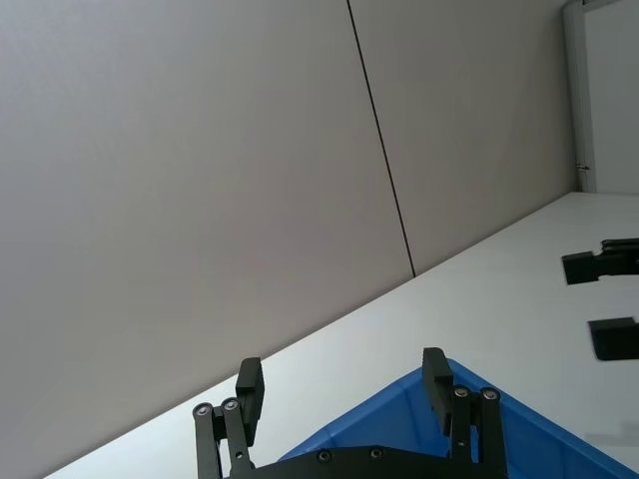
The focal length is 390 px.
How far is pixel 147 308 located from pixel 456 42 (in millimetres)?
597

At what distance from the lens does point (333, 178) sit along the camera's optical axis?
1.857ft

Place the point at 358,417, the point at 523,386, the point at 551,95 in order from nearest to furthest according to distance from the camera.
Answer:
the point at 358,417
the point at 523,386
the point at 551,95

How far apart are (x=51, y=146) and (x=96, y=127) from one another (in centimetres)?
4.8

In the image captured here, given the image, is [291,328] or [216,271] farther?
[291,328]

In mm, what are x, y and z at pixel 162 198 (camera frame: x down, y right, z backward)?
(-42, -189, -466)

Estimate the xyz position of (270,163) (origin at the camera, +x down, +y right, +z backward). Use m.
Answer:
(-0.093, -0.067, -0.520)

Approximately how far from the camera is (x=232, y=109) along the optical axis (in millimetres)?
489

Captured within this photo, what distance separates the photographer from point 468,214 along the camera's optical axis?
691 millimetres

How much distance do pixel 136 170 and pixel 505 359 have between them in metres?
0.46

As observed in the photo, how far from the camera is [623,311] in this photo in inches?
17.23

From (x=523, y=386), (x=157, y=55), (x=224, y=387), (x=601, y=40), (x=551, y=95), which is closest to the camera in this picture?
(x=523, y=386)

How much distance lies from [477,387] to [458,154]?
45.1 cm

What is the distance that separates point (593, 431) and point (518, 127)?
1.771ft

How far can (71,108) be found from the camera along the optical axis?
414mm

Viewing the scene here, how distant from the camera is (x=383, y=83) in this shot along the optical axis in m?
0.58

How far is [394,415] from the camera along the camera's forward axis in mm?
320

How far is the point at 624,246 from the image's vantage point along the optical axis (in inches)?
9.20

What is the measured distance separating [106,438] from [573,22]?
95.0 cm

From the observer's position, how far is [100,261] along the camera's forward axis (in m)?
0.44

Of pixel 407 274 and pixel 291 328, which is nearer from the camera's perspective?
pixel 291 328

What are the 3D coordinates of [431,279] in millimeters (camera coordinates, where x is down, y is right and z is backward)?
(74, 177, -629)

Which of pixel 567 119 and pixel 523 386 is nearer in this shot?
pixel 523 386
